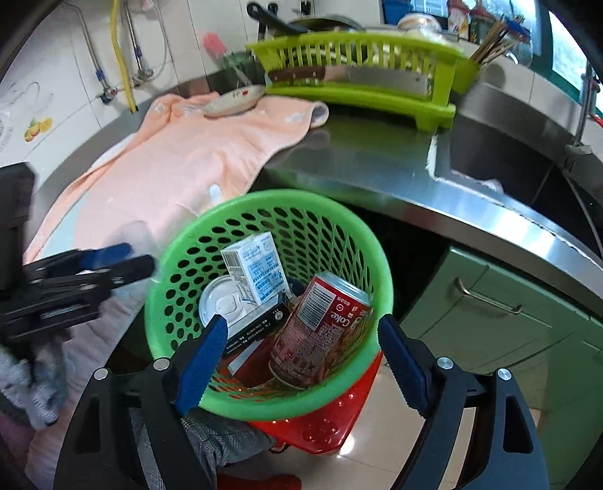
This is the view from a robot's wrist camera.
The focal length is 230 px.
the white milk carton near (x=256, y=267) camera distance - 292 mm
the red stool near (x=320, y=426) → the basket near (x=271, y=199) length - 381 mm
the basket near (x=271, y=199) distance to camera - 305 mm
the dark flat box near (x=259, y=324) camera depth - 263 mm
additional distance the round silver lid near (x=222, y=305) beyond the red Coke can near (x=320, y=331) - 120 mm
